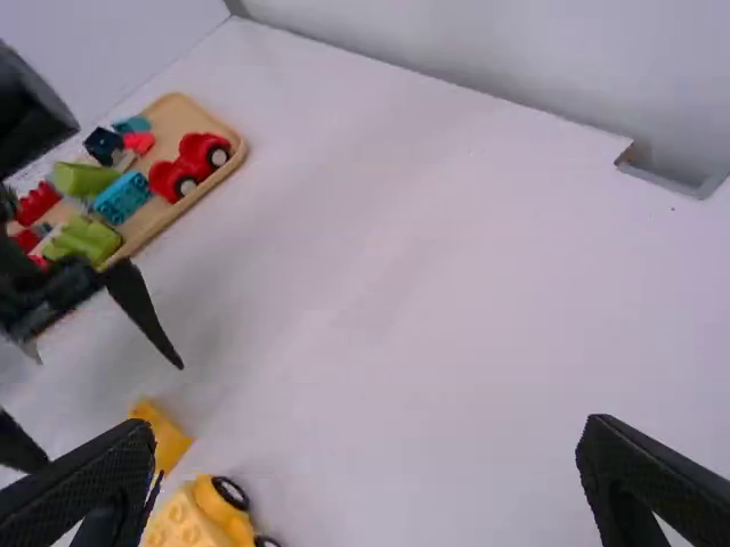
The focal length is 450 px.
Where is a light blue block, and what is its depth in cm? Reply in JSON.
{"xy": [121, 197], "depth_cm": 49.7}
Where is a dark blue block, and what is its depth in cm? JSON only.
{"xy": [104, 144], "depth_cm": 54.1}
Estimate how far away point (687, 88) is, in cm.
30.1
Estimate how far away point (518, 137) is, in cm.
37.5
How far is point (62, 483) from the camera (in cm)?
6.8
